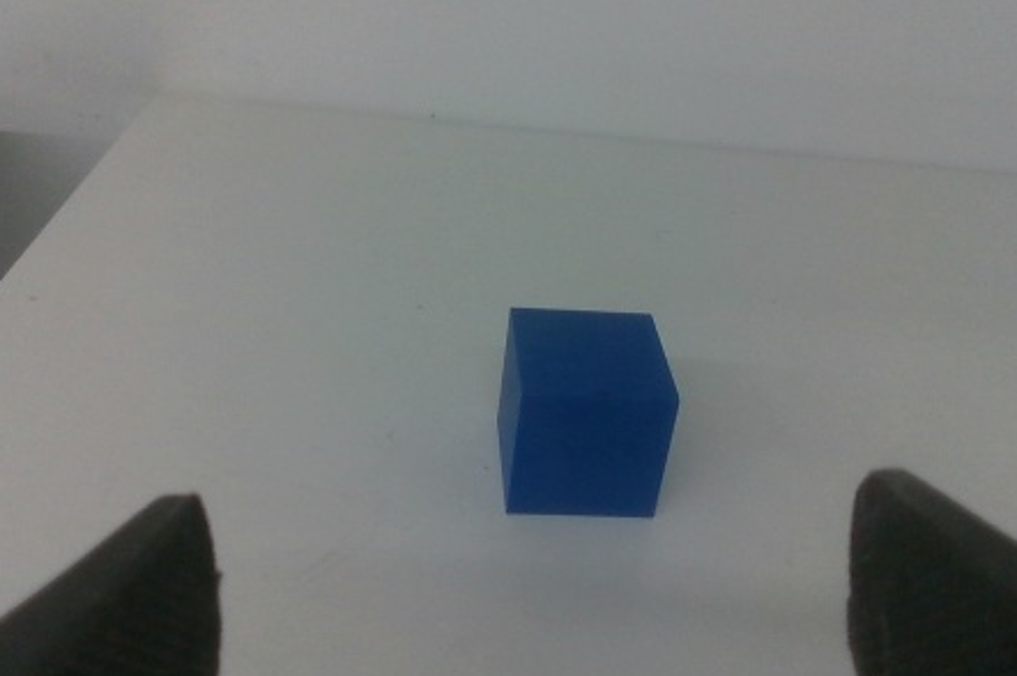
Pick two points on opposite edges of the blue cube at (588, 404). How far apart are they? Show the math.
Actual size ≈ 6.7 cm
Opposite edges: (584, 513), (592, 313)
Size in the image = sqrt((592 - 584)^2 + (513 - 313)^2) = 200 px
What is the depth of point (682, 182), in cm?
59.1
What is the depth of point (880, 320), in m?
0.476
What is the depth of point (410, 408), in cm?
39.1
